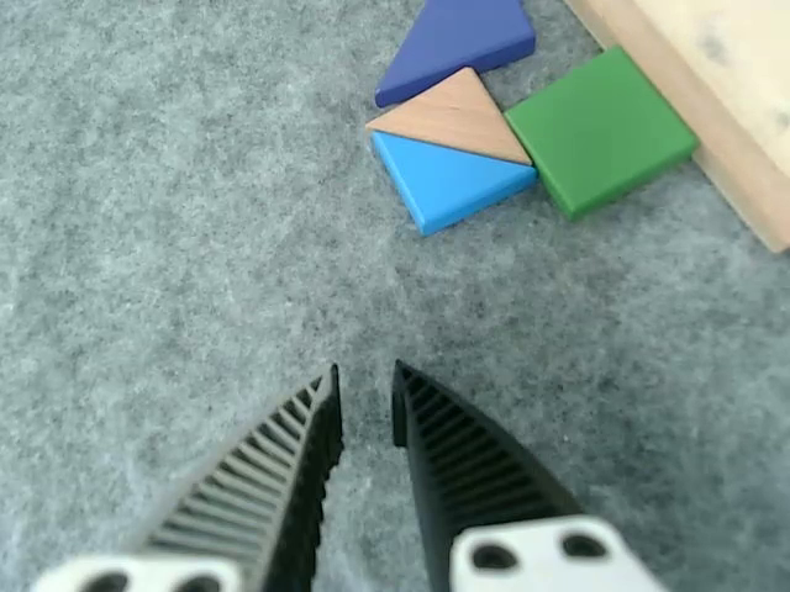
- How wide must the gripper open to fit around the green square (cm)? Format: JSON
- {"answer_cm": 3.7}
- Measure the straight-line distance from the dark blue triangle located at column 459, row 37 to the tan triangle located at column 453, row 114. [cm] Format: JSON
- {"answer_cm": 2.5}
